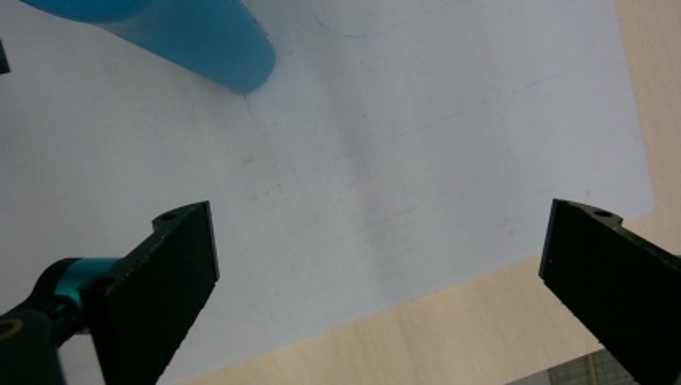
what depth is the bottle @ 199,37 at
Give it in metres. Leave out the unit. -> 0.126
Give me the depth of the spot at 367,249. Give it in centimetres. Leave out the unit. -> 26.1
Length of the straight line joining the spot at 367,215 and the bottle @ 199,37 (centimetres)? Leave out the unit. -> 16.6
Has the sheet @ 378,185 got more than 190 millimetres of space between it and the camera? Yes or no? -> yes
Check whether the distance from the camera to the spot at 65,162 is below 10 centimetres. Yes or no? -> no
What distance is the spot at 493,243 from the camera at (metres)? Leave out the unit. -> 0.264
